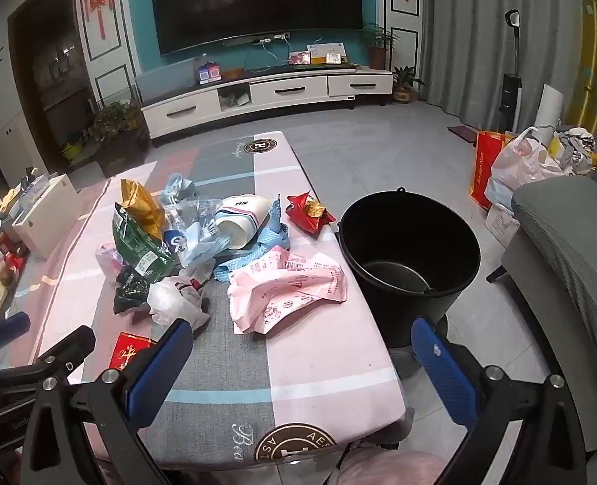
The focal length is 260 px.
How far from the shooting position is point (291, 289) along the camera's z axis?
29.0 cm

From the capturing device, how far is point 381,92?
1.904 meters

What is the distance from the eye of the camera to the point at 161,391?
73 mm

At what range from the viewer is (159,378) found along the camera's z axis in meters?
0.074

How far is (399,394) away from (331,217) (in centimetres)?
27.2

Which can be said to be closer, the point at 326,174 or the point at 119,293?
the point at 119,293

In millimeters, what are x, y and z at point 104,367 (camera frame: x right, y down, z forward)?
(-262, 167, 249)

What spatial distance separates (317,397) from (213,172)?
48.8 centimetres

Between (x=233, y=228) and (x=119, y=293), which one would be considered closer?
(x=119, y=293)

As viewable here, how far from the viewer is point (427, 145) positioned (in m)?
1.486

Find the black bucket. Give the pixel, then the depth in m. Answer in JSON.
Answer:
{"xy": [409, 241], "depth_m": 0.493}

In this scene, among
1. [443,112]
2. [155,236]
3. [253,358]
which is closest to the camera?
[253,358]

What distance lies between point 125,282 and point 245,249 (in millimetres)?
184

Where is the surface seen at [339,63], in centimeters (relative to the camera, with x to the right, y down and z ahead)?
(33.5, -149.2, 179.5)

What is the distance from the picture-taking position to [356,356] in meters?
0.258

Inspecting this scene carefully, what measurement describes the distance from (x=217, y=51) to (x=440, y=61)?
2.018 m

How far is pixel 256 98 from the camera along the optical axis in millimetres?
1744

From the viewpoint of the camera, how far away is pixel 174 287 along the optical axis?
0.270 m
